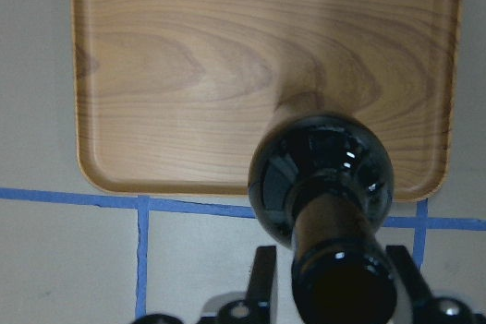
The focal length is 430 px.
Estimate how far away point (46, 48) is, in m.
0.355
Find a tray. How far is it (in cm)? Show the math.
Location: (207, 21)
Edge pixels: (75, 53), (454, 65)
Apparent span = sqrt((454 - 75)^2 + (65 - 53)^2) = 379 px
Real span ≈ 31.5 cm
Distance = focal length * real span / apparent span = 430 * 31.5 / 379 = 35.7 cm
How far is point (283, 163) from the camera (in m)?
0.193
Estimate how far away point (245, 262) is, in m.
0.381
